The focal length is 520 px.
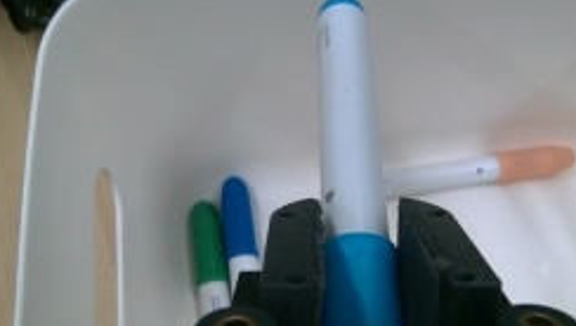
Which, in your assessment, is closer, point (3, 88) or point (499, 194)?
point (499, 194)

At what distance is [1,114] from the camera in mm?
327

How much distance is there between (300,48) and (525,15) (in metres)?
0.094

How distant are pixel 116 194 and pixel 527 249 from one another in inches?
8.24

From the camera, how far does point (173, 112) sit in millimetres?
225

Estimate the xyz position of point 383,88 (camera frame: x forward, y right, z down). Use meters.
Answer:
(0.242, 0.045, -0.034)

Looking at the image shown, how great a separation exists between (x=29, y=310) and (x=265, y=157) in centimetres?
16.7

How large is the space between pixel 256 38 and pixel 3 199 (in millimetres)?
190

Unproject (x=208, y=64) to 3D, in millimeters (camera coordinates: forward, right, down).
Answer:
(210, -31, -39)

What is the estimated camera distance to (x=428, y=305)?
74 mm

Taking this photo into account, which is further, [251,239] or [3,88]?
[3,88]

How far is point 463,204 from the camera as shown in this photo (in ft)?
0.921

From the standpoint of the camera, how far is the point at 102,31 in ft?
0.576

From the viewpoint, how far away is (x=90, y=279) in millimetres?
155

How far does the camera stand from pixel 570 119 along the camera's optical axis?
0.270 meters

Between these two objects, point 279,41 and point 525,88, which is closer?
point 279,41

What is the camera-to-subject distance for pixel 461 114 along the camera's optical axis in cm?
27.0

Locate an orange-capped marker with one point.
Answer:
[475, 168]
